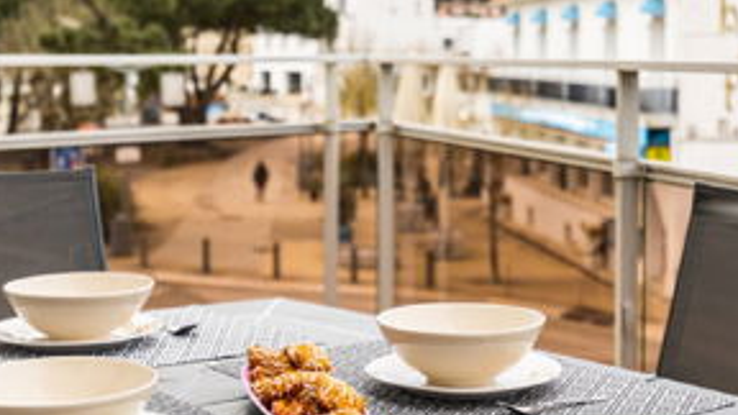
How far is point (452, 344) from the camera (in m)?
1.170
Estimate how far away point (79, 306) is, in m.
1.390
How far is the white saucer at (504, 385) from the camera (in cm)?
121.8
